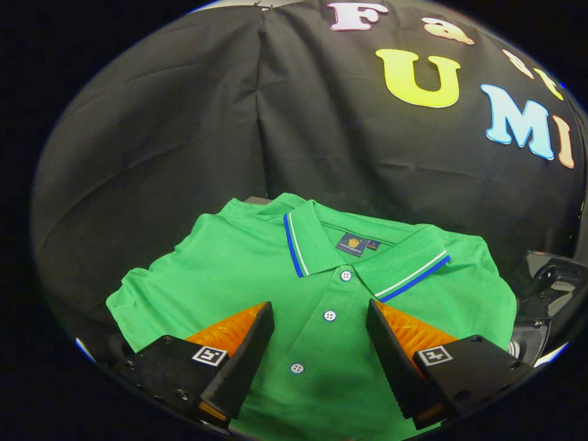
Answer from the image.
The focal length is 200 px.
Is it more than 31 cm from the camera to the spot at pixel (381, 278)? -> No.
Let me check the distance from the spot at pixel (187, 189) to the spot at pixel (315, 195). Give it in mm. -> Just about 496 mm.
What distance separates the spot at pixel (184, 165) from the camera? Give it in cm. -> The spot at pixel (184, 165) sits about 53.0 cm away.
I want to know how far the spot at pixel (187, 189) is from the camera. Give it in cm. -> 56.8 cm, roughly.
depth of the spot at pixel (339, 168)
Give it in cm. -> About 73.4 cm from the camera.
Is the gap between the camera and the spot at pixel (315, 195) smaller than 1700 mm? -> Yes.
